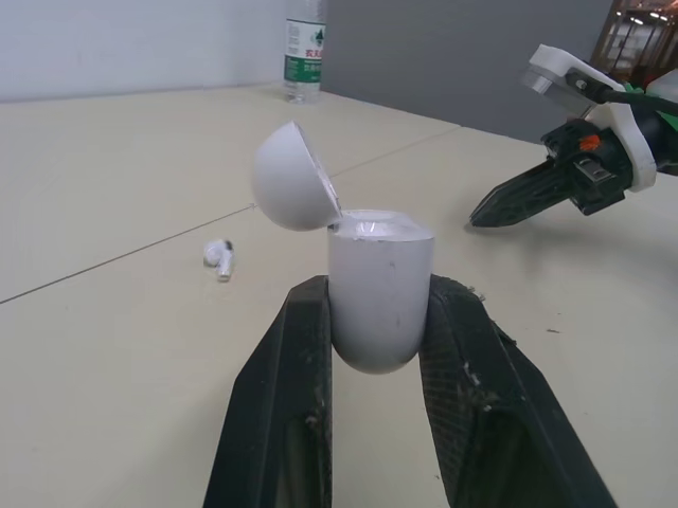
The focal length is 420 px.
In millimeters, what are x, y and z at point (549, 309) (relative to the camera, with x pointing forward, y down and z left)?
(249, 33, -126)

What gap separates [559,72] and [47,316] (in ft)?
1.002

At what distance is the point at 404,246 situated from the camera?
0.243ft

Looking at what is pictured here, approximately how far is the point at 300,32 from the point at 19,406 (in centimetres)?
64.1

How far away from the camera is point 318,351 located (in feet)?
0.216

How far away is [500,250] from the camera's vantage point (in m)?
0.305

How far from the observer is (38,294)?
20.9 centimetres

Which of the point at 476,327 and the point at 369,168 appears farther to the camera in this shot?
the point at 369,168

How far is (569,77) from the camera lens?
24.3 cm

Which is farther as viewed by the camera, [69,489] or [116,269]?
[116,269]

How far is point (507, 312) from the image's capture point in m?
0.241

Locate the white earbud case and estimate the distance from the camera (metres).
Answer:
[380, 302], 0.076 metres

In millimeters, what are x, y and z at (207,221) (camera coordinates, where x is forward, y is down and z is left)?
(296, -24, 95)

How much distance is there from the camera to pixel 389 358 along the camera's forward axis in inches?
3.12

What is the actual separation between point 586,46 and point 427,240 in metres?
0.867

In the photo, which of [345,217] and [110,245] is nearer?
[345,217]

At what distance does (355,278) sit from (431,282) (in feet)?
0.060

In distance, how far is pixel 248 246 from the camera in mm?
273
